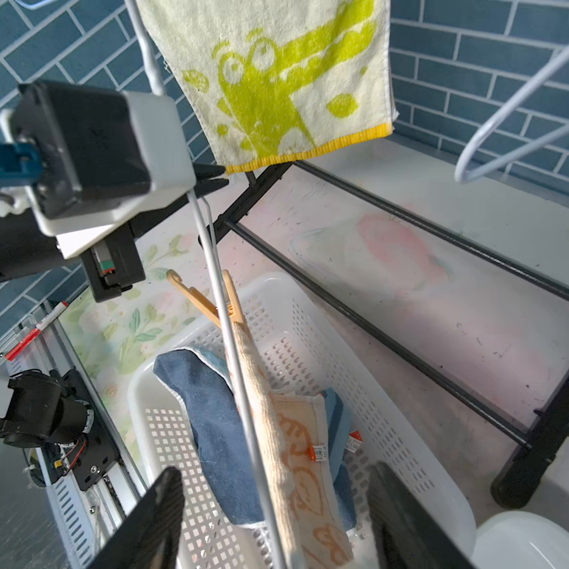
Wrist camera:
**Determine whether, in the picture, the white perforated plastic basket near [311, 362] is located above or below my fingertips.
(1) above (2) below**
(1)

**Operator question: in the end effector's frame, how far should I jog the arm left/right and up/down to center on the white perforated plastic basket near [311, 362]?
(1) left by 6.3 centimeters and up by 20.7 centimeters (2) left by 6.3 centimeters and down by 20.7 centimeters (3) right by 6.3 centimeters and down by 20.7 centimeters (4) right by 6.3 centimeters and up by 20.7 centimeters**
(3)

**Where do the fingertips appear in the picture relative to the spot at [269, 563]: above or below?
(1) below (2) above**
(2)

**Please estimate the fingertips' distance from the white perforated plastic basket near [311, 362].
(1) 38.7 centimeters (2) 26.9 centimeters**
(1)

